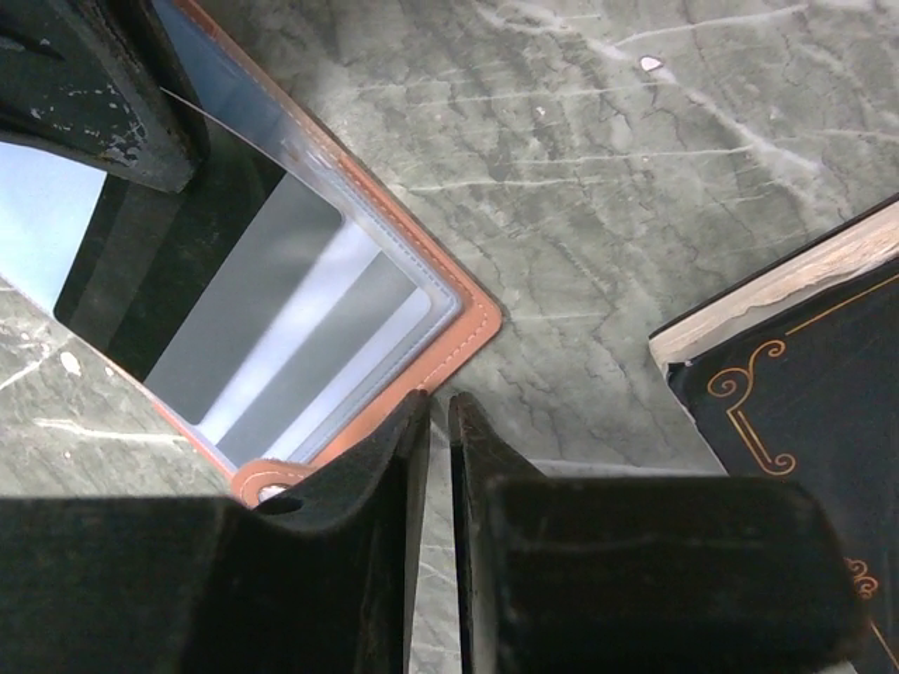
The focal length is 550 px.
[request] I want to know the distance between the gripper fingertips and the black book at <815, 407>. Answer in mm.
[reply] Estimated at 85 millimetres.
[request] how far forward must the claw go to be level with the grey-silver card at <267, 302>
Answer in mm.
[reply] I'd say 20 millimetres.
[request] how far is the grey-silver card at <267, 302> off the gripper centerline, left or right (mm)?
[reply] 50 millimetres left, roughly.
